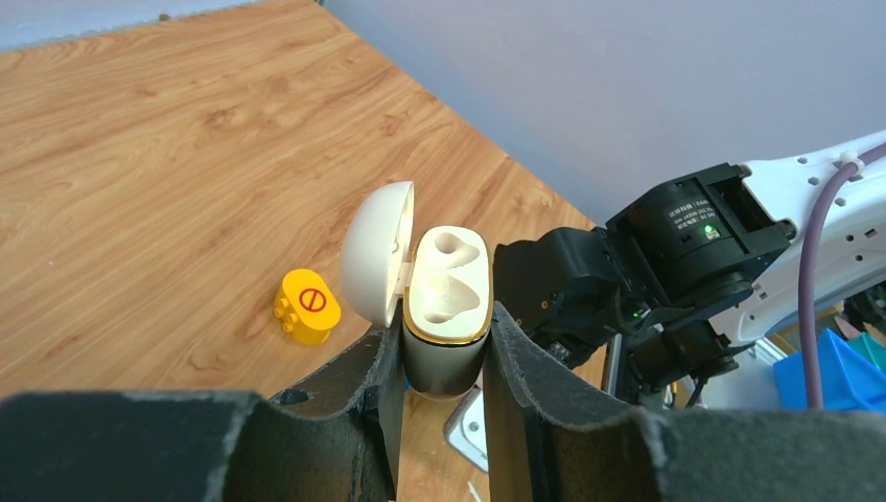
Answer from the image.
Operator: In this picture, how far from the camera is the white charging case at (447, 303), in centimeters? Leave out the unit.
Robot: 11.5
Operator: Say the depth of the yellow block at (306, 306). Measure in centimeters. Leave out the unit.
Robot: 39.0
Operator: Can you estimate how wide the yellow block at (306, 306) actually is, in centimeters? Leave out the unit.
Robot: 5.0
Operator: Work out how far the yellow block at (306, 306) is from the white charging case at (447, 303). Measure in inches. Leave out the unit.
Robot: 11.9
